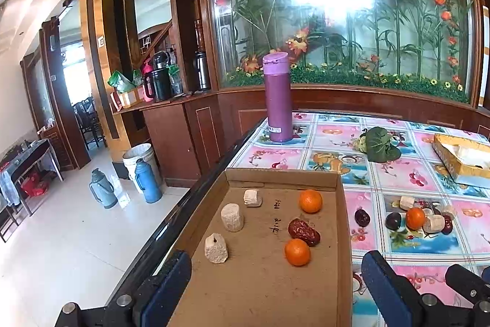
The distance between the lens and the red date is 11.3 in.
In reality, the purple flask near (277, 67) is 2.4 in wide.
